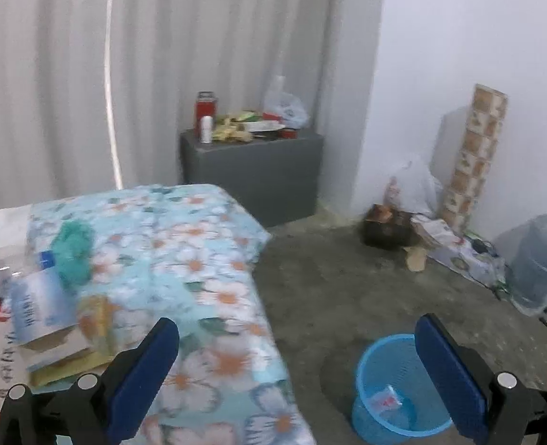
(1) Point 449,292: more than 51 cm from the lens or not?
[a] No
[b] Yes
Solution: b
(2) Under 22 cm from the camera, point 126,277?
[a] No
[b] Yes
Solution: a
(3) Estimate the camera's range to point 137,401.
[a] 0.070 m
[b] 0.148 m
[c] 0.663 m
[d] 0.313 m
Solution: a
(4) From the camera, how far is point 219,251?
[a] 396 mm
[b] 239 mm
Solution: a
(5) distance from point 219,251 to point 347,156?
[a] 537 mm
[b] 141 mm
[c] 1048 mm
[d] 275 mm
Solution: c
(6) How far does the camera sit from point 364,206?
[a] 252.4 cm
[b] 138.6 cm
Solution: b
